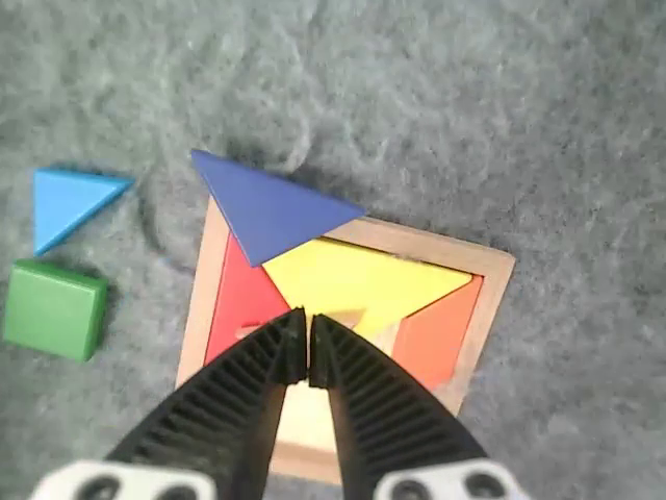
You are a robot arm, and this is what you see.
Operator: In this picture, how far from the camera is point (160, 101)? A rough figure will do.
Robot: About 0.18m from the camera.
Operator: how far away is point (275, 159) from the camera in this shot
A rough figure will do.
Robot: The camera is 0.19m from point (275, 159).
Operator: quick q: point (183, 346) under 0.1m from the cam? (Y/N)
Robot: N
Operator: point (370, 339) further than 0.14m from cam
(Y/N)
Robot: Y
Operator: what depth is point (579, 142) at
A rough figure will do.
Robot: About 0.18m from the camera.
